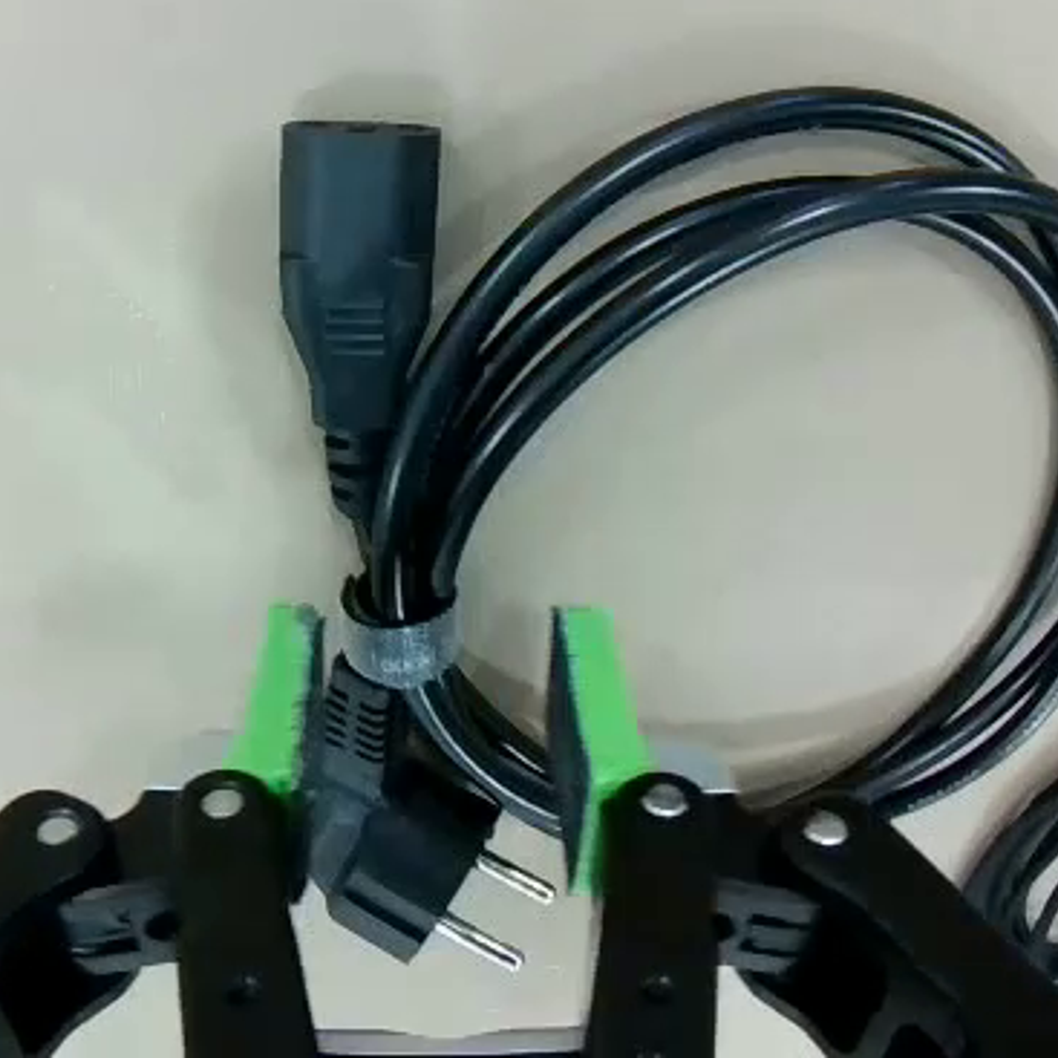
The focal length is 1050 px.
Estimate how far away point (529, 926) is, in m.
0.231
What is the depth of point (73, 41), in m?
0.144
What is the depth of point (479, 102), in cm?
14.9
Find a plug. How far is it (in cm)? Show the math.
Position in the image: (358, 180)
Endpoints: (286, 322), (424, 328)
Span in the image = √((424 − 286)² + (328 − 322)²) = 138 px
Physical span ≈ 2.0 cm
Distance from the camera = focal length × physical span / span in the image = 1050 × 2.0 / 138 = 15.2 cm
